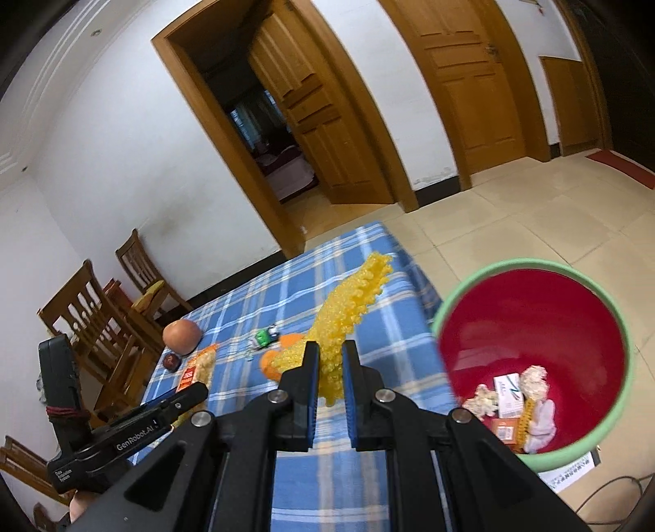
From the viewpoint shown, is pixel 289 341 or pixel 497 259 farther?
pixel 497 259

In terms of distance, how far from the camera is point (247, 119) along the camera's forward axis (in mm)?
3292

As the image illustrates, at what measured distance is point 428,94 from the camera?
1.107 meters

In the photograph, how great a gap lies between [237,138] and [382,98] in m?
0.962

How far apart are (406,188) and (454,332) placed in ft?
4.712

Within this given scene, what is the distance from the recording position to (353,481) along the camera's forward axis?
6.08 inches

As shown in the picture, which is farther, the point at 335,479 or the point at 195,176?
the point at 195,176

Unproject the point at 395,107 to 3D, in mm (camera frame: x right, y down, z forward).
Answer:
(394, -1044, 1175)

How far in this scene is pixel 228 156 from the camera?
1.328 metres

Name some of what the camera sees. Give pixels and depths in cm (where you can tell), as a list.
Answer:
- bin (532, 327): 27.6 cm
- yellow foam fruit net (348, 310)

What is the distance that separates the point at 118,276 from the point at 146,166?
44.35 inches

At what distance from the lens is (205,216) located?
1561 millimetres

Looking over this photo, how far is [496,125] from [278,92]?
1.799 m

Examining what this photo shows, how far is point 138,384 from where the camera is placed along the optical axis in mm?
871

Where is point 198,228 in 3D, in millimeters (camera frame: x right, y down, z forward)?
(-931, -406, 1607)

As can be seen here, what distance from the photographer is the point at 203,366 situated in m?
0.219

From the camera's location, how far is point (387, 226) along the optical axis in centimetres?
159.4
